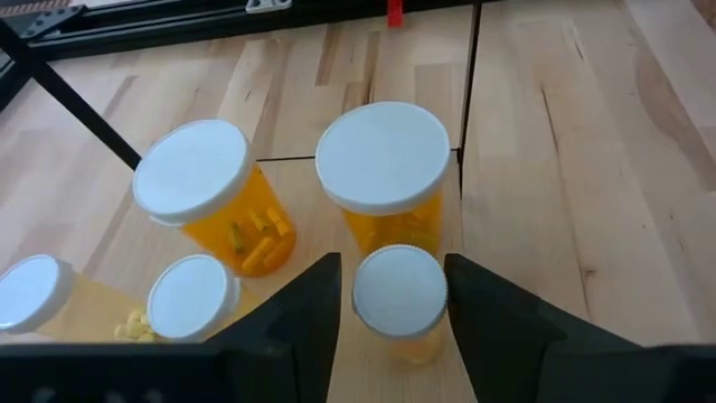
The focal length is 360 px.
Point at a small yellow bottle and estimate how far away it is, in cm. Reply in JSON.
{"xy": [399, 293], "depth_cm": 9.8}
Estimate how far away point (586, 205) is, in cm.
21.3
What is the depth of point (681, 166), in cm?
21.5
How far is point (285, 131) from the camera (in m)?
0.291
